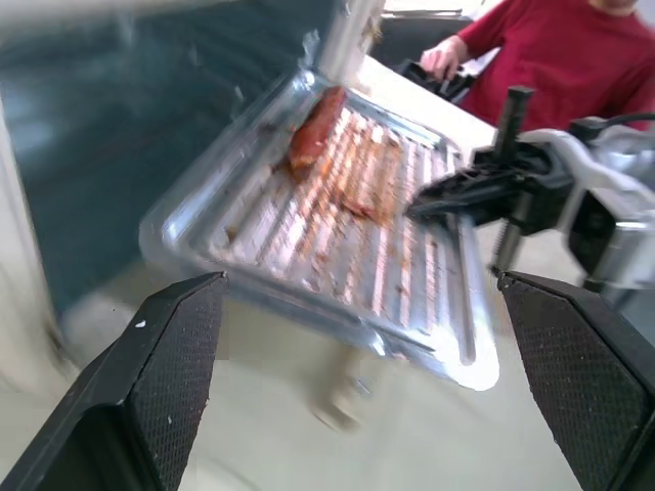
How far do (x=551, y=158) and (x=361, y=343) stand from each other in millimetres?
172

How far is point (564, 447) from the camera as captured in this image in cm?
7.6

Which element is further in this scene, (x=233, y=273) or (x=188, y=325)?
(x=233, y=273)

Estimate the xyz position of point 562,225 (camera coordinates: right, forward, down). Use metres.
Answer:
(0.139, 0.239, -0.013)

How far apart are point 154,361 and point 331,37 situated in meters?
0.297

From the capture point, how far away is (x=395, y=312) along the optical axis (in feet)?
0.586

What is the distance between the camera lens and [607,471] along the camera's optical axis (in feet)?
0.210

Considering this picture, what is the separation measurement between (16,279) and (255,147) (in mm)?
129

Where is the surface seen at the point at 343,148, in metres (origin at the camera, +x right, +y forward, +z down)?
(0.010, 0.268, -0.065)

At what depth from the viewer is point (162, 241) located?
0.154m

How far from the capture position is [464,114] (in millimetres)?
666

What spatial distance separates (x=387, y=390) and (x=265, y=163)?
0.519ft

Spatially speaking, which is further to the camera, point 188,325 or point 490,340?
point 490,340

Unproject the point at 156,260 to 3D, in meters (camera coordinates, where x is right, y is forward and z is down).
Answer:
(-0.064, 0.150, 0.005)

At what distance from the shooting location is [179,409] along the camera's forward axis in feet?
0.236

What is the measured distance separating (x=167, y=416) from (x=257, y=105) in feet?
0.759

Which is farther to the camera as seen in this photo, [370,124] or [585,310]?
[370,124]

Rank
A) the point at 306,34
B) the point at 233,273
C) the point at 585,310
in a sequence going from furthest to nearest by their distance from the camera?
the point at 306,34 → the point at 233,273 → the point at 585,310

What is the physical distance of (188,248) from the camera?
15.9 cm

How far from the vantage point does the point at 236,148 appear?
219 mm

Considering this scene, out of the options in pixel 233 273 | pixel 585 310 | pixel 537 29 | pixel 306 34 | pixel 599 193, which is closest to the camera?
pixel 585 310

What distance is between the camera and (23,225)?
0.136 meters

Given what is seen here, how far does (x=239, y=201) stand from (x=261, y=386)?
10.8cm
